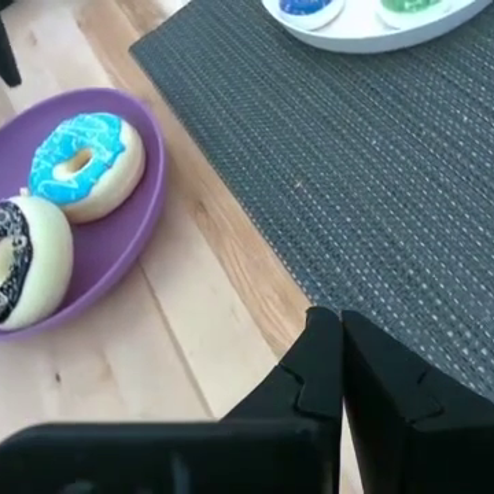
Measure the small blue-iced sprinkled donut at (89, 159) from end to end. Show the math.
Real span: about 7.3 cm
Edges: (61, 206), (120, 117)
Span in pixels = sqrt((120 - 61)^2 + (206 - 117)^2) = 107 px
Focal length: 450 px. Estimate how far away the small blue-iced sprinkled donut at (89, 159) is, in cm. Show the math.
Depth = focal length * real span / span in pixels = 450 * 7.3 / 107 = 30.7 cm
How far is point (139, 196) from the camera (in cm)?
30.4
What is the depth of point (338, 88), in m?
0.302
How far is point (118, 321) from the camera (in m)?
0.273
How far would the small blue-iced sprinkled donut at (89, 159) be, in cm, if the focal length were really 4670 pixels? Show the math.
Depth = focal length * real span / span in pixels = 4670 * 7.3 / 107 = 318.6 cm
